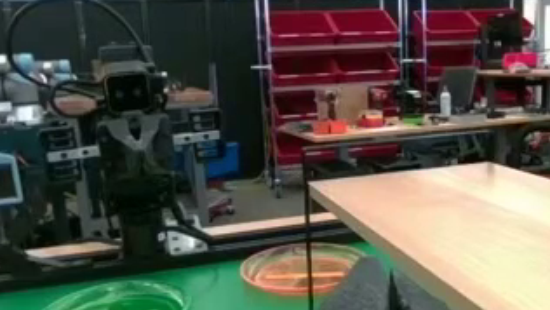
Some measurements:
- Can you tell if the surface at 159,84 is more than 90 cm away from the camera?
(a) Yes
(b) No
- (b)
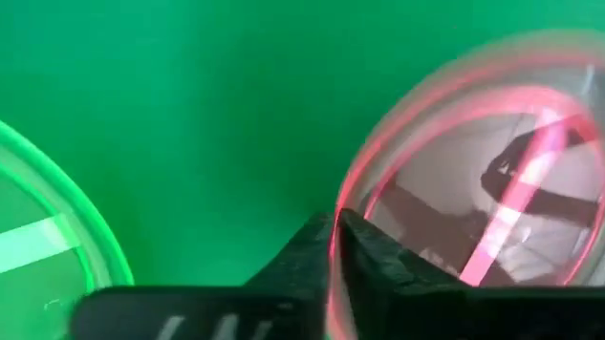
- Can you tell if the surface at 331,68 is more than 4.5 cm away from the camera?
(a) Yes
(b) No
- (a)
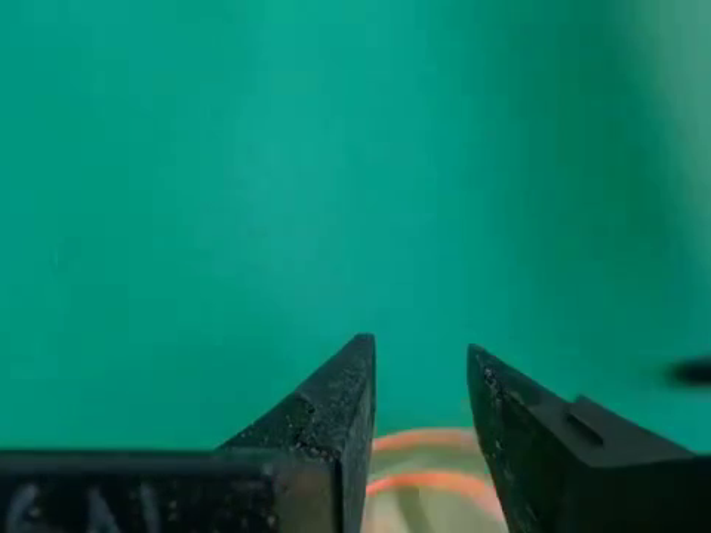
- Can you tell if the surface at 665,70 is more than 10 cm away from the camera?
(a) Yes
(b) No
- (a)
